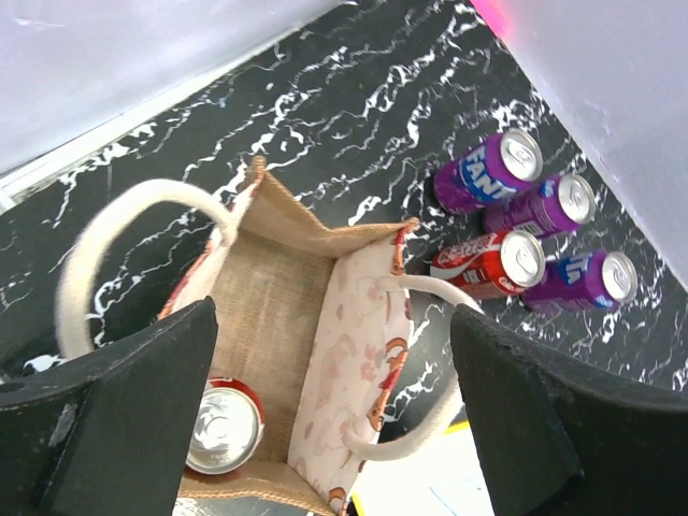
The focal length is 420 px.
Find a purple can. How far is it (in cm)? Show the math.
Position in the image: (502, 167)
Edge pixels: (435, 193), (539, 149)
Apparent size = sqrt((539 - 435)**2 + (193 - 149)**2) = 113 px
Actual size ~ 11.8 cm
Distance from the camera = focal length * actual size / apparent size = 420 * 11.8 / 113 = 43.9 cm
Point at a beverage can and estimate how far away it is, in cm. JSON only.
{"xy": [230, 421], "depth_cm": 27.5}
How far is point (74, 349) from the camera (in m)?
0.155
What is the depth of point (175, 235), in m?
0.391
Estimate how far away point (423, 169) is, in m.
0.510
